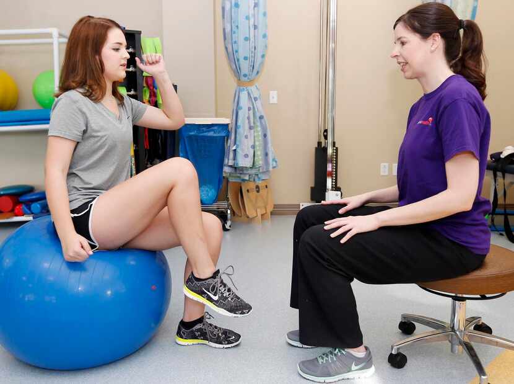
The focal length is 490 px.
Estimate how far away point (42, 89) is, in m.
3.656
